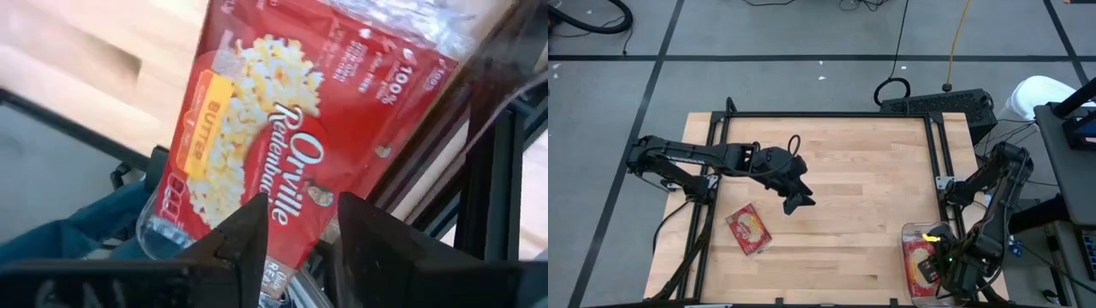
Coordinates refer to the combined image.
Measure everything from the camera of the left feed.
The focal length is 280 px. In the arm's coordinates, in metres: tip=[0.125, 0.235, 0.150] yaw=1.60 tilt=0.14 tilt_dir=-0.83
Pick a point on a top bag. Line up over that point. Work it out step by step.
Top bag: at (282, 136)
Going straight down, the gripper lands at: (303, 158)
Error right in the image ~ -0.012 m
Error up in the image ~ 0.010 m
Image right, in the arm's axes = (cos(yaw), sin(yaw)) = (cos(1.60), sin(1.60)) = (-0.029, 1.000)
Image up, in the arm's axes = (-sin(yaw), cos(yaw)) = (-1.000, -0.029)
Move = error right * image right + error up * image up = -0.012 * (-0.029, 1.000) + 0.010 * (-1.000, -0.029) = (-0.010, -0.012) m
Target = tip + move = (0.125, 0.235) + (-0.010, -0.012) = (0.115, 0.223) m
Distance to move = sqrt((-0.010)**2 + (-0.012)**2) = 0.016 m
Lined up to begin with (within 0.02 m)? 0.016 < 0.02, so yes
